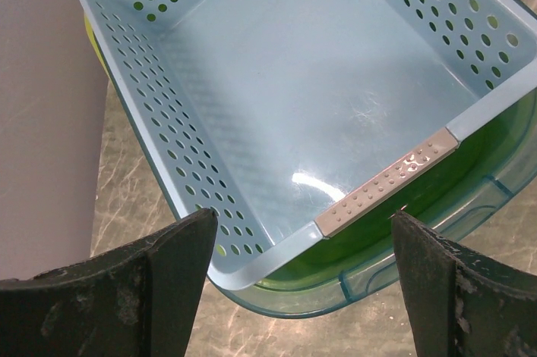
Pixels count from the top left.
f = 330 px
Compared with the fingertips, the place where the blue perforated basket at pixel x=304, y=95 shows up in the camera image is higher.
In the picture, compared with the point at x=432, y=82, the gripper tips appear lower.
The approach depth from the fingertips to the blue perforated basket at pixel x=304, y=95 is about 14.9 cm.
